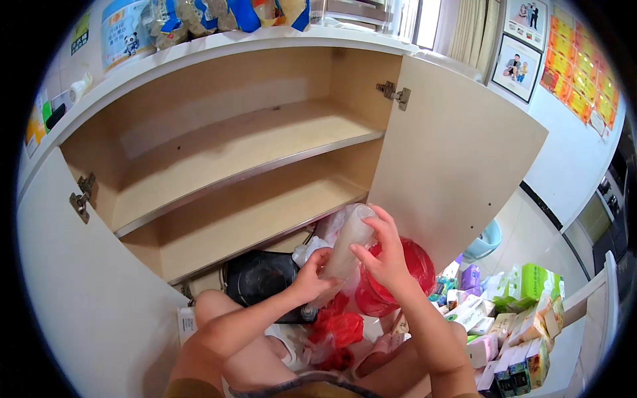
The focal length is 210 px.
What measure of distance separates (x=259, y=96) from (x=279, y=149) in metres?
0.267

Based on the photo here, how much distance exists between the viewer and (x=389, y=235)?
0.980 ft

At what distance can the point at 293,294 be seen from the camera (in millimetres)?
366

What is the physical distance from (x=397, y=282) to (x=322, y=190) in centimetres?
47.0

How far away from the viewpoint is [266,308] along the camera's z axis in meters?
0.332

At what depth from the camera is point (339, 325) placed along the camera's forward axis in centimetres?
60.0

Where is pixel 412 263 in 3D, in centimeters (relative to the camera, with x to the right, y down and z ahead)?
(27.8, 19.1, 63.2)

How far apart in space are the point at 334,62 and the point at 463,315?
0.962 m

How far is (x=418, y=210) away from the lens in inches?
22.57

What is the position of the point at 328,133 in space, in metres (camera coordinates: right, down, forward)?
(-0.004, -0.185, 0.492)

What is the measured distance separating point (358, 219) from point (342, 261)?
104 millimetres

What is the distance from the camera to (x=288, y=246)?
799mm

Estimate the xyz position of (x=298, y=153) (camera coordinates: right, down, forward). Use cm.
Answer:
(-6.8, -11.8, 43.6)

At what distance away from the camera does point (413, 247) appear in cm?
64.4

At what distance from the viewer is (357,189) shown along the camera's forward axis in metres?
0.723

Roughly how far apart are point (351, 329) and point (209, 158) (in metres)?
0.672

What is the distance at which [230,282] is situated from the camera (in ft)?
2.055
